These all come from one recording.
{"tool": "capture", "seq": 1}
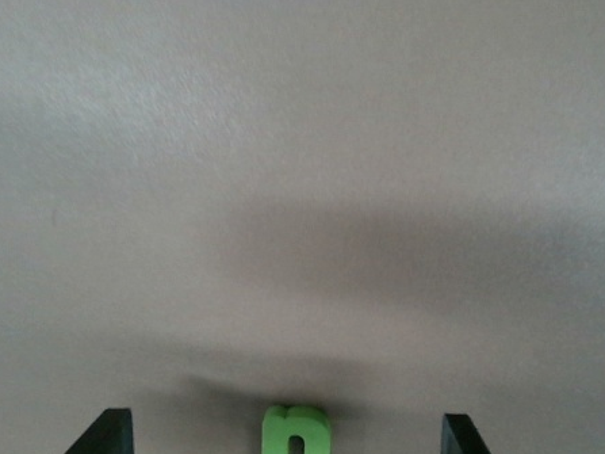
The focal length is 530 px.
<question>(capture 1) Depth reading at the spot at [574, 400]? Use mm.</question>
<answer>about 180 mm</answer>
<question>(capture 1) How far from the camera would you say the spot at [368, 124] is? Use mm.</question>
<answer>about 173 mm</answer>
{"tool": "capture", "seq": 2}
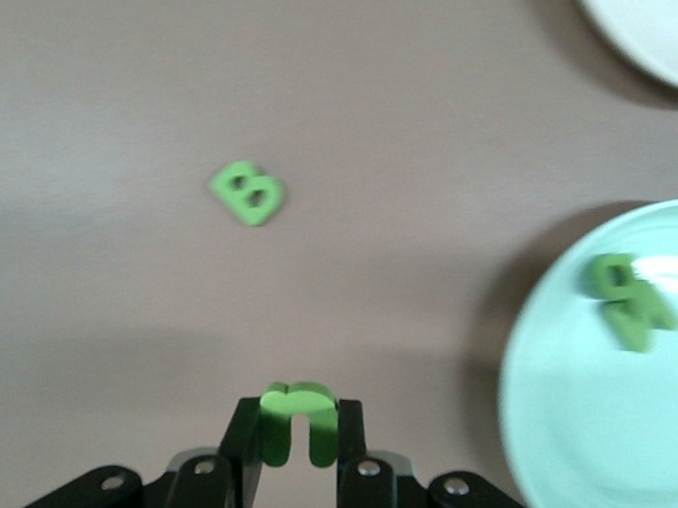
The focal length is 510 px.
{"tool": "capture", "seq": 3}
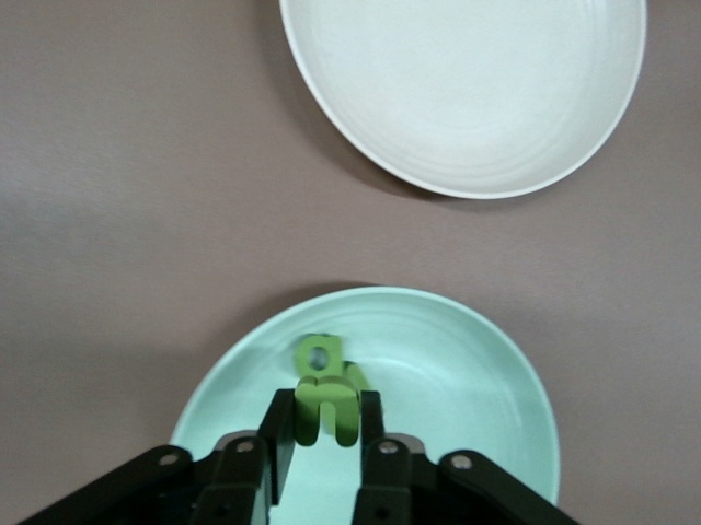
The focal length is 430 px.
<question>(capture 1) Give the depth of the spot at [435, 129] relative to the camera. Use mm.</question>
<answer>about 173 mm</answer>
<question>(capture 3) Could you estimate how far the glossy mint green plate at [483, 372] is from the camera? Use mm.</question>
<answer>about 227 mm</answer>
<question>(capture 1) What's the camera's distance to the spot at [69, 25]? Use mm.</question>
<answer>about 174 mm</answer>
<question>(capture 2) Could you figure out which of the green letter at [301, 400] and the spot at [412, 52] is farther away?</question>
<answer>the spot at [412, 52]</answer>
